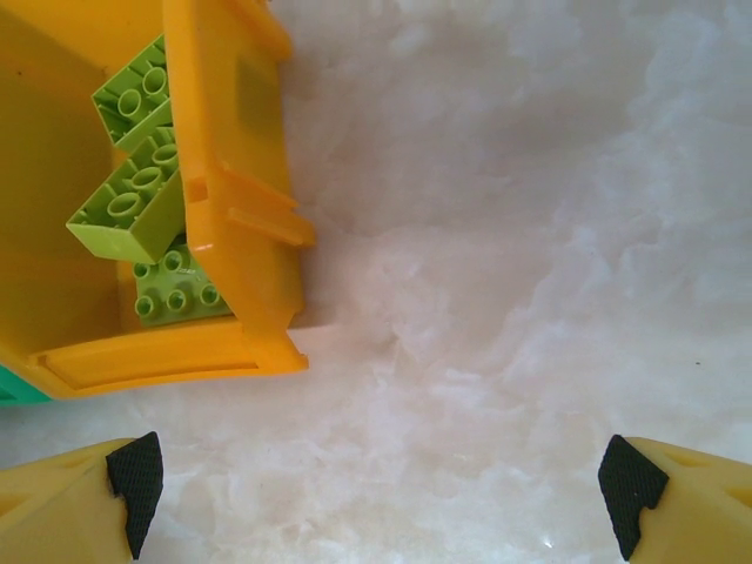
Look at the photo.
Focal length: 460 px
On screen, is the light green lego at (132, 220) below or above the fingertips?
above

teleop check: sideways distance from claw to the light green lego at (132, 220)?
left: 9.7 cm

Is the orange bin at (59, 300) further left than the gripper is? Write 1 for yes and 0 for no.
1

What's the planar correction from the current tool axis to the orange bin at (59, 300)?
left: 14.1 cm, down: 2.1 cm

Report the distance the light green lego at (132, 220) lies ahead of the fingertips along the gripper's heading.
10.7 cm

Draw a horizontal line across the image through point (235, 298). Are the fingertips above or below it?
below

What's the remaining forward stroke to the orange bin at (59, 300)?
11.2 cm

